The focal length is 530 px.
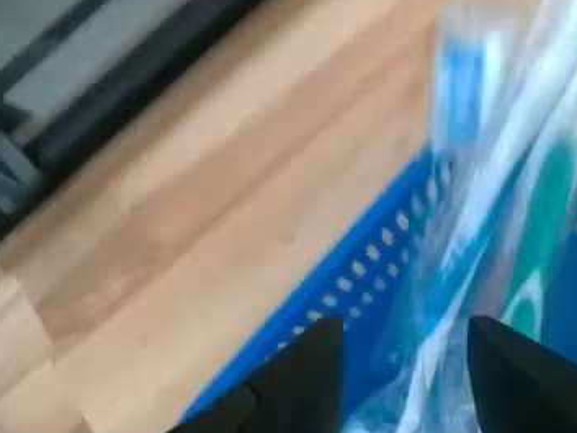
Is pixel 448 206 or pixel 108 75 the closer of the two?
pixel 448 206

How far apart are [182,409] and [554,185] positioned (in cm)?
16.7

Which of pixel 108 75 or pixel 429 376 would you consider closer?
pixel 429 376

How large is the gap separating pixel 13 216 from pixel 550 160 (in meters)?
0.231

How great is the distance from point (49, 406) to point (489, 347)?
21.6 centimetres

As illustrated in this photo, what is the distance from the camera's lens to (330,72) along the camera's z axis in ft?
0.750

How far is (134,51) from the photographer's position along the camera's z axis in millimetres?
246

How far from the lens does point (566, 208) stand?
13.9cm

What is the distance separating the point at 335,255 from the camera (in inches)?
6.05

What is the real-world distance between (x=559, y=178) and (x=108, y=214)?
0.627ft

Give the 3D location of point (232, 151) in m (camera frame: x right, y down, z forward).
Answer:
(-0.023, -0.028, 0.236)

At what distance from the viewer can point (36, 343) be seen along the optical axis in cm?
24.9

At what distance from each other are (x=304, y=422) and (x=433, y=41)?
7.35 inches

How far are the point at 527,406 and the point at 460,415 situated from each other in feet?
0.257

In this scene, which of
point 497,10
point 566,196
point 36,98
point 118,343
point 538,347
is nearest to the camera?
point 538,347

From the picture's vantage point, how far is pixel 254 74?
0.789 feet

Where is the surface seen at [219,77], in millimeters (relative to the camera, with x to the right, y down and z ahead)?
(-29, -61, 246)

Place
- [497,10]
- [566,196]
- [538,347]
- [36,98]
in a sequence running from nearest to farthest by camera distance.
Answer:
[538,347]
[566,196]
[497,10]
[36,98]

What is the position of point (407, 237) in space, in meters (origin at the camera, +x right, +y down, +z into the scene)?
(0.036, 0.006, 0.156)

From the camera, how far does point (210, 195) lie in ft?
0.773

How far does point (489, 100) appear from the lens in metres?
0.143

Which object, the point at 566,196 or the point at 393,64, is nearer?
the point at 566,196

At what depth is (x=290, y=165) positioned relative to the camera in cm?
22.6
